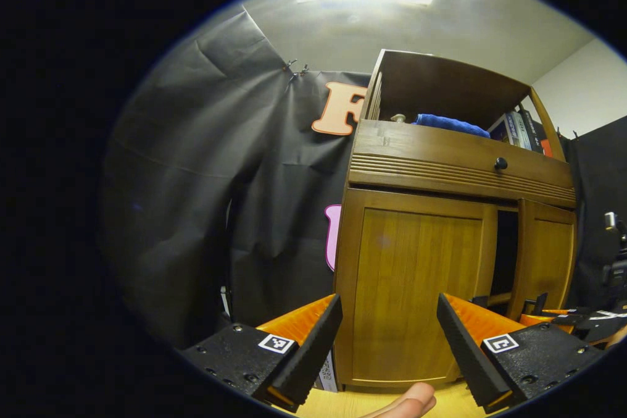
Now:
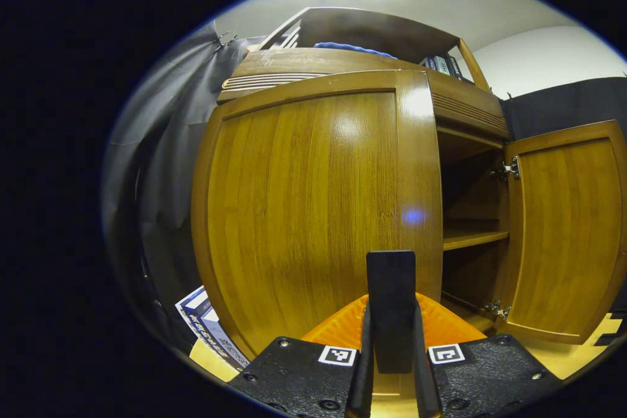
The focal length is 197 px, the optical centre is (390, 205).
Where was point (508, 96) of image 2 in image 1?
[574, 134]
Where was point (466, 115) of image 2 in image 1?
[543, 194]
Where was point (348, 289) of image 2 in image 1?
hidden
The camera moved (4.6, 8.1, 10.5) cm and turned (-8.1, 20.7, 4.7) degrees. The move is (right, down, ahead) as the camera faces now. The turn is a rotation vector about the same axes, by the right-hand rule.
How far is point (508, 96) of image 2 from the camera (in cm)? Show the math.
Same point in image 1: (574, 134)
Lens distortion: too large to triangulate
Depth by eye ≈ 95.4 cm
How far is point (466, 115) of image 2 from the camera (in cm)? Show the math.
Same point in image 1: (543, 194)
Lens distortion: too large to triangulate
Depth by eye ≈ 29.7 cm
